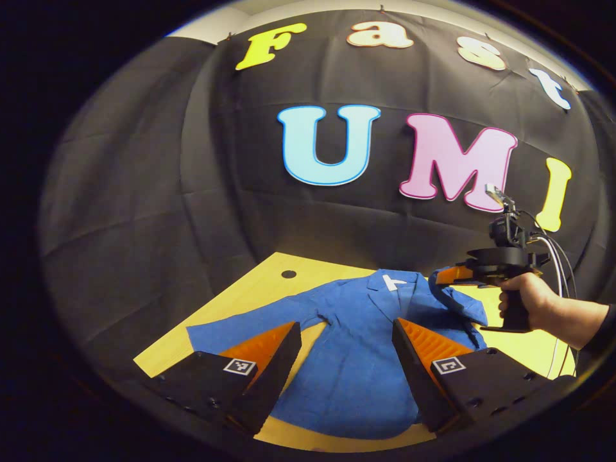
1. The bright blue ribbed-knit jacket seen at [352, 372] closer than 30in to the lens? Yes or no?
yes
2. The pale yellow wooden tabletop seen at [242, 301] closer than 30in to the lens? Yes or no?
yes
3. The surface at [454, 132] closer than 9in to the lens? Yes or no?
no
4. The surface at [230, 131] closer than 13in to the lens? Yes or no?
no
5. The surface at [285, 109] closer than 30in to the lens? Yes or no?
yes
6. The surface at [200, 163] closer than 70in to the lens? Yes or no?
yes
